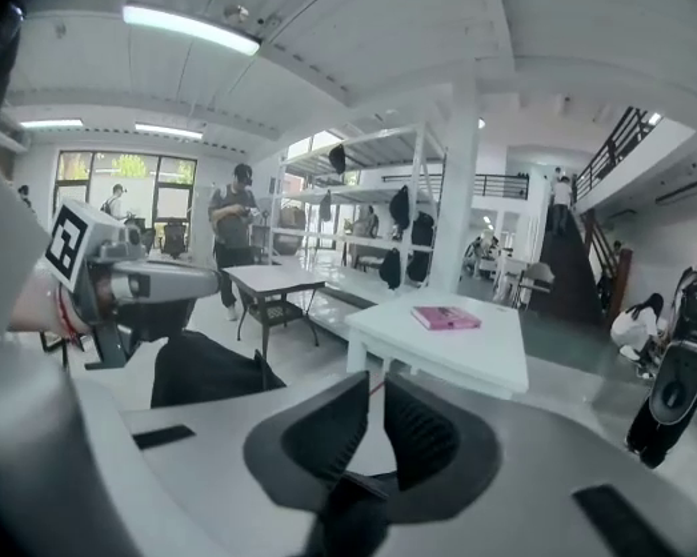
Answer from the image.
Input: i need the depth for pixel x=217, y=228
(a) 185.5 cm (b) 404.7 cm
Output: (a) 185.5 cm
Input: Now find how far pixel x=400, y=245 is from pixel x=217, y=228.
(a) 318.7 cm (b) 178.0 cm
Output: (b) 178.0 cm
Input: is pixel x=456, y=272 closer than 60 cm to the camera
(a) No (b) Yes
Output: (a) No
